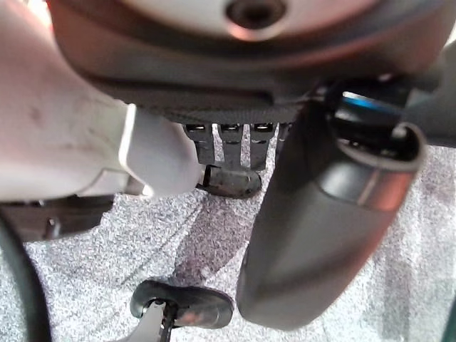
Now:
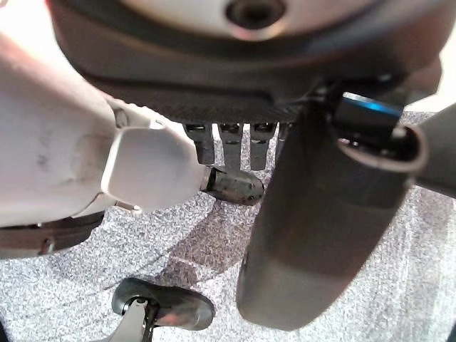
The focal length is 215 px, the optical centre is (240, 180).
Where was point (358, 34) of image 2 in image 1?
on the gripper
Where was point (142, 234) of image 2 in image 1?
[148, 239]
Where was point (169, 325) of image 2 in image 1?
[189, 325]
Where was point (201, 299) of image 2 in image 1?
[219, 297]
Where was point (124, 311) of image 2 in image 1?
[142, 313]
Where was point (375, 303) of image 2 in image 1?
[393, 270]
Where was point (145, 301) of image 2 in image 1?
[163, 303]
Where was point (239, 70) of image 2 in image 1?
on the gripper
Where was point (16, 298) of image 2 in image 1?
hidden
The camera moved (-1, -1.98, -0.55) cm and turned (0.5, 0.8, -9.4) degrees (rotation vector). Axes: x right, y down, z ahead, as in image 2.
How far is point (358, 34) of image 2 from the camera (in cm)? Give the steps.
In image 1: it moves with the camera, so can't triangulate
Estimated depth: about 4.4 cm
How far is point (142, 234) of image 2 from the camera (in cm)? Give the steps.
In image 1: (148, 239)
Lens distortion: small
Without the rotation = (148, 239) rotated by (-0.5, -0.8, 9.4) degrees = (136, 225)
Shift in y = 225 - 234 = -9 px, too small to triangulate
Estimated depth: about 43.2 cm
